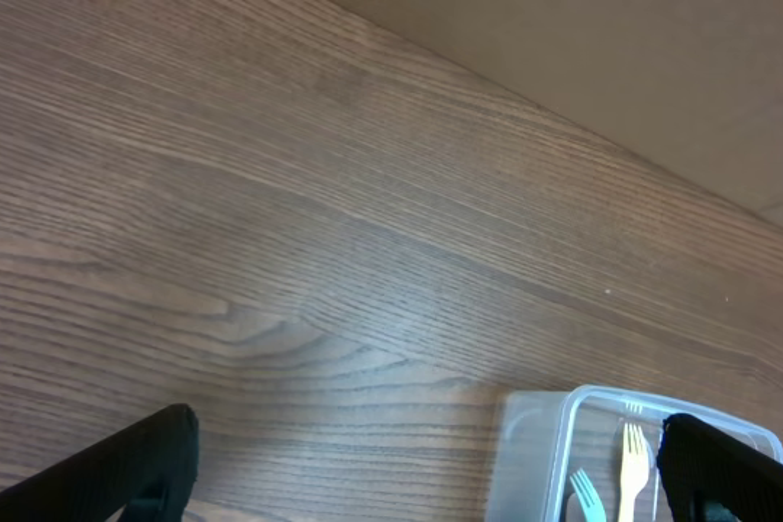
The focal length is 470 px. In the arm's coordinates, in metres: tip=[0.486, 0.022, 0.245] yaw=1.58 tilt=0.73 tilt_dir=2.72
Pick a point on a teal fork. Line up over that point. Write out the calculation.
Teal fork: at (590, 500)
Going straight down, the gripper lands at: (302, 376)
Gap right in the image ≈ 0.234 m
Gap up in the image ≈ -0.102 m
Image right, in the arm's axes = (cos(yaw), sin(yaw)) = (cos(1.58), sin(1.58)) = (-0.009, 1.000)
Image up, in the arm's axes = (-sin(yaw), cos(yaw)) = (-1.000, -0.009)
Move = gap right * image right + gap up * image up = 0.234 * (-0.009, 1.000) + (-0.102) * (-1.000, -0.009) = (0.100, 0.235) m
Target = tip + move = (0.486, 0.022) + (0.100, 0.235) = (0.586, 0.257) m
Distance to move = sqrt(0.100^2 + 0.235^2) = 0.255 m
Lined up to begin with (within 0.02 m)? 0.255 >= 0.02, so no
